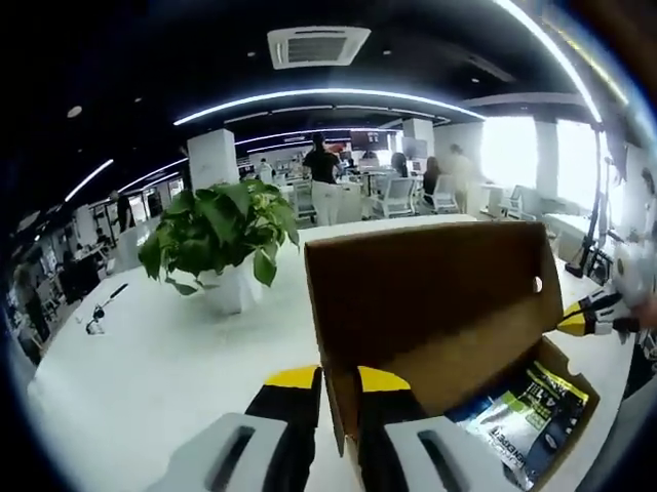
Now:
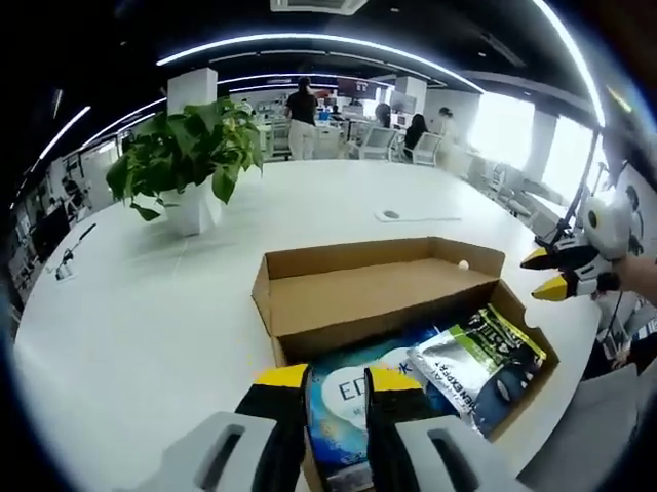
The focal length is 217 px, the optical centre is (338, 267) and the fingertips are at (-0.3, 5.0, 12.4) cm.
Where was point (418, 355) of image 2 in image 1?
[475, 427]
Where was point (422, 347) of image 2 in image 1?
[479, 420]
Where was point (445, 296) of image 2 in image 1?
[498, 367]
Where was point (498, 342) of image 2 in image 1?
[545, 398]
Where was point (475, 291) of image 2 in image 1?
[524, 355]
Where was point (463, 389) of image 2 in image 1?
[515, 449]
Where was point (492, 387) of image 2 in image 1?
[541, 441]
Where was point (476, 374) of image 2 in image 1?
[527, 433]
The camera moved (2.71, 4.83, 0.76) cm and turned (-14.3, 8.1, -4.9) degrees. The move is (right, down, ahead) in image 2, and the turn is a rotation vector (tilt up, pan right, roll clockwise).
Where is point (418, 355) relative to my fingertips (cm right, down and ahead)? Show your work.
Same point in image 1: (475, 427)
Lens distortion: too large to triangulate
Depth ≈ 19.2 cm
Right of the camera ≈ 7.9 cm
Down from the camera ≈ 8.7 cm
From the fingertips = (right, down, depth) − fingertips = (7.9, 8.7, 19.2) − (-0.3, 5.0, 12.4) = (8.2, 3.7, 6.8) cm
Would closing now pinch that exact spot? no
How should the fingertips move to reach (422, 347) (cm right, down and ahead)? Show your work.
Same point in image 1: (479, 420)
Lens distortion: too large to triangulate
Depth ≈ 19.9 cm
Right of the camera ≈ 8.5 cm
Down from the camera ≈ 8.2 cm
From the fingertips = (right, down, depth) − fingertips = (8.5, 8.2, 19.9) − (-0.3, 5.0, 12.4) = (8.8, 3.2, 7.5) cm
Would closing now pinch that exact spot? no
